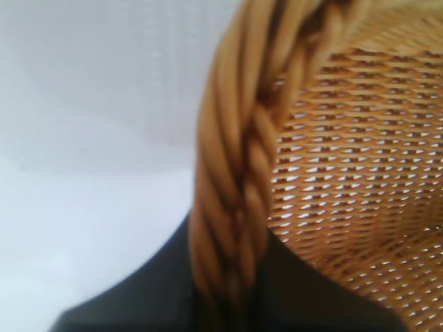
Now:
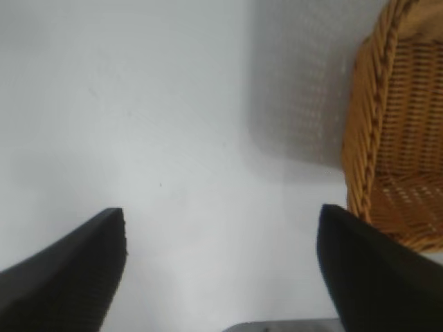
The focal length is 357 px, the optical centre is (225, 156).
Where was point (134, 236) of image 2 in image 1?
out of view
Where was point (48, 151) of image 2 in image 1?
out of view
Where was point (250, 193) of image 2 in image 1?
[45, 238]
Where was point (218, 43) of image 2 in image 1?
[46, 18]
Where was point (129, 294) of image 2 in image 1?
out of view
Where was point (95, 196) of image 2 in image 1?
out of view
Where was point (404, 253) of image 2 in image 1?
on the gripper
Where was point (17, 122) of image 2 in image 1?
out of view
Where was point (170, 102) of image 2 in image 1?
out of view
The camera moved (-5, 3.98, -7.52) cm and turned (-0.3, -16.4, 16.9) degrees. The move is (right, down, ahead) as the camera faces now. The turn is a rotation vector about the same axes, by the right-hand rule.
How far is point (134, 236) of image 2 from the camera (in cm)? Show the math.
Same point in image 1: out of view, so can't triangulate
Depth ≈ 32.7 cm
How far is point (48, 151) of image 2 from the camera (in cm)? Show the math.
Same point in image 1: out of view, so can't triangulate
Depth ≈ 29.6 cm
